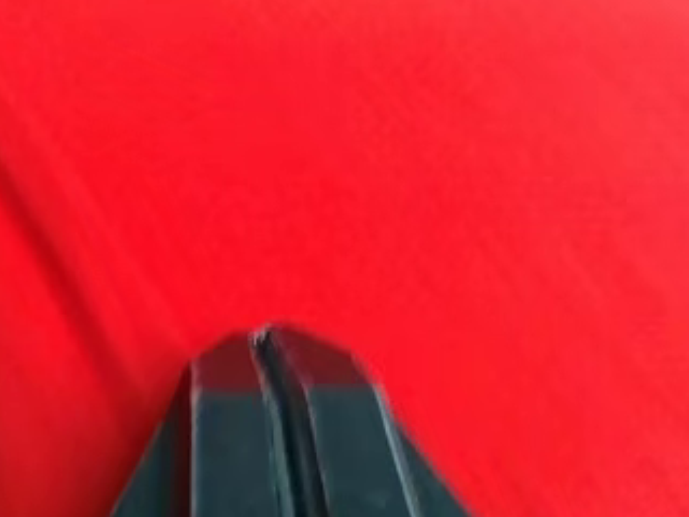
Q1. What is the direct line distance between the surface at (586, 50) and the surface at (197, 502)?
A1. About 12 centimeters

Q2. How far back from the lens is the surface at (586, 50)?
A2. About 16 centimeters

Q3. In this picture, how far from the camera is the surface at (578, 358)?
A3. About 12 centimeters

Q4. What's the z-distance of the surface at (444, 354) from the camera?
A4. About 11 centimeters

